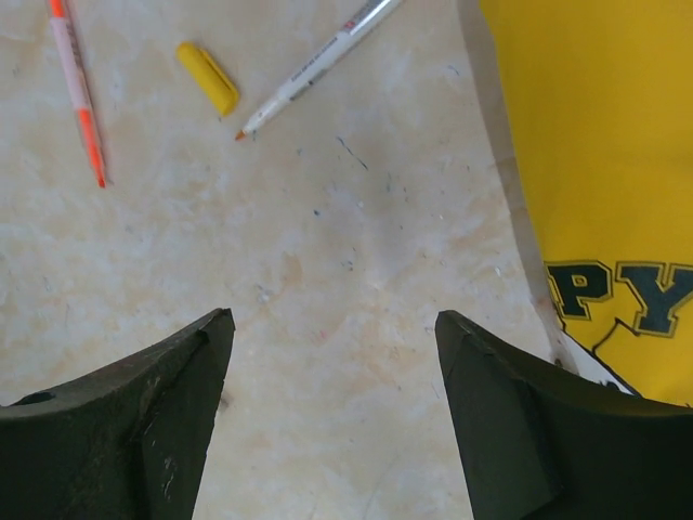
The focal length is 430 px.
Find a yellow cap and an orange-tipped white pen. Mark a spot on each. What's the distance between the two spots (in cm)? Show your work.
Yellow cap: at (222, 92), depth ≈ 22.8 cm
Orange-tipped white pen: at (61, 24), depth ≈ 23.4 cm
Difference across the image ≈ 10.1 cm
Depth difference = 23.4 - 22.8 = 0.6 cm
Straight-line distance = √(difference across the image² + depth difference²) = √(10.1² + 0.6²) = 10.1 cm
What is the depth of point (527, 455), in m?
0.08
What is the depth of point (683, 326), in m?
0.17
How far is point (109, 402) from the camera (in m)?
0.07
